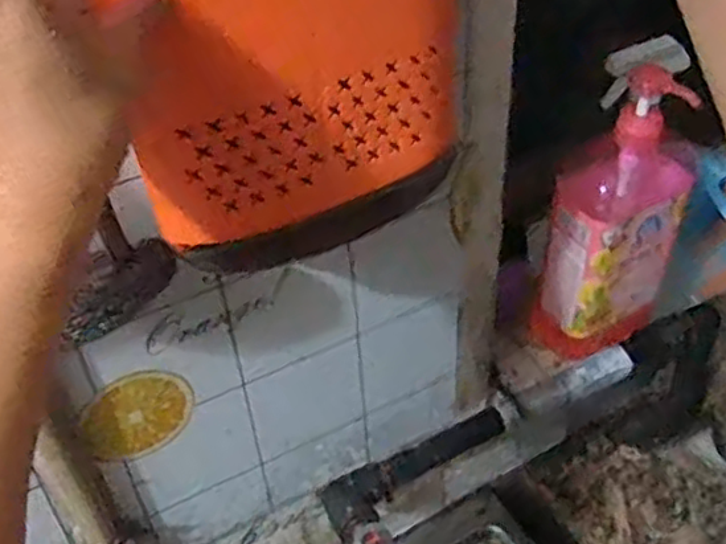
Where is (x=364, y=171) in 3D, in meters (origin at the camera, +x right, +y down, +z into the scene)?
(0.001, -0.052, 0.412)

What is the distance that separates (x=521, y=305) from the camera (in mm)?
783

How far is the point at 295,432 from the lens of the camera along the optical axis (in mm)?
615

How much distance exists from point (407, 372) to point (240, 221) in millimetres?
294

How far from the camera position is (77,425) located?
498 millimetres

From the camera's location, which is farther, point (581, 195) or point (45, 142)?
point (581, 195)

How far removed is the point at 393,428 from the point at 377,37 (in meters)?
0.390

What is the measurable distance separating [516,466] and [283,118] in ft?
1.792

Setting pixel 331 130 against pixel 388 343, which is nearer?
pixel 331 130

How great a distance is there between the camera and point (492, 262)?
61.7 centimetres

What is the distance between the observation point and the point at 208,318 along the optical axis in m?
0.505

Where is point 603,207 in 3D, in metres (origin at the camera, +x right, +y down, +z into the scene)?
(0.194, -0.052, 0.643)

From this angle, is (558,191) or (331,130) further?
(558,191)

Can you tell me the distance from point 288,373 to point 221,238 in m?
0.210

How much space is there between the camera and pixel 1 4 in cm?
23.3

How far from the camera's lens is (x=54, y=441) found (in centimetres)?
49.2

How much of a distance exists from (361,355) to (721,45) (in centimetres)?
37.7

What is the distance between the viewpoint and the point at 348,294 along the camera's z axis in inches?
21.93

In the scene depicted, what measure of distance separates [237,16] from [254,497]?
0.418 m

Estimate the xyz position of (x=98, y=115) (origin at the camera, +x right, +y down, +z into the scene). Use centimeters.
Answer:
(-8.4, -4.9, 25.4)

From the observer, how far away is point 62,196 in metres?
0.244

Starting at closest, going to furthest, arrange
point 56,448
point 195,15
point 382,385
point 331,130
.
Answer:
point 195,15 → point 331,130 → point 56,448 → point 382,385

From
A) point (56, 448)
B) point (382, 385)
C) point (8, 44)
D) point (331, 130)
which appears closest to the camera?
point (8, 44)
